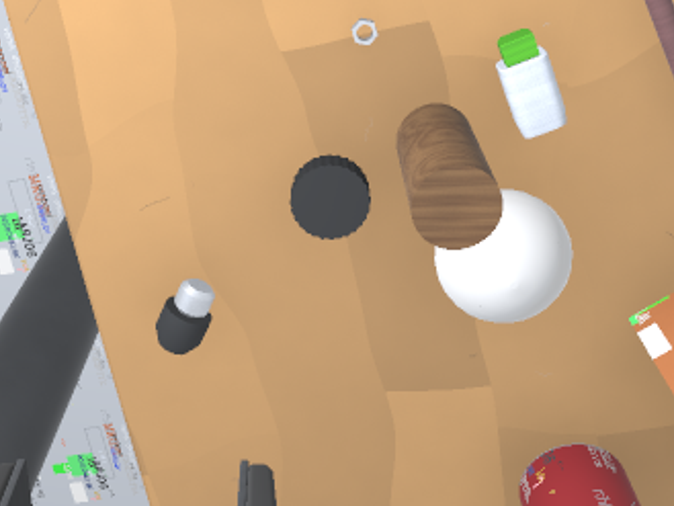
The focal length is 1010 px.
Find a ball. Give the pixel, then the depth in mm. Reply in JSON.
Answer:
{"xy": [511, 263], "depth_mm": 407}

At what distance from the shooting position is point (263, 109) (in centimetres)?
43.7

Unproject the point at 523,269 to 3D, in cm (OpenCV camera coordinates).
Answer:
(7.4, 0.7, 40.8)

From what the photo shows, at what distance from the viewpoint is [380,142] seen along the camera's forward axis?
444 mm

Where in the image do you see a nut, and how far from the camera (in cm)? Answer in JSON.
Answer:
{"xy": [367, 39], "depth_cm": 42.1}

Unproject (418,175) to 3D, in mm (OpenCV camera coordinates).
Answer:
(30, -29, 374)

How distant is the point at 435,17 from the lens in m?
0.423

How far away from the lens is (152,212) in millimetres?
455

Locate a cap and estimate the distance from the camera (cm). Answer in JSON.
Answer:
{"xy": [330, 197], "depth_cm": 43.9}

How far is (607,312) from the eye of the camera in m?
0.479

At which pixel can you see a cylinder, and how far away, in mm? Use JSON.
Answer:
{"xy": [447, 179], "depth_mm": 366}

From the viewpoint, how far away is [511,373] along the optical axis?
49.2cm

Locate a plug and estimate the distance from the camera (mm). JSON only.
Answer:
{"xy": [529, 85], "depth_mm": 416}

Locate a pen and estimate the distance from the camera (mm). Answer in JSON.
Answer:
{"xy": [660, 7], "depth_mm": 414}

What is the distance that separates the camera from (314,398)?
497 mm

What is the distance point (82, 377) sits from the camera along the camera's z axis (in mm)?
1278

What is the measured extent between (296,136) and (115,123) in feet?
0.261
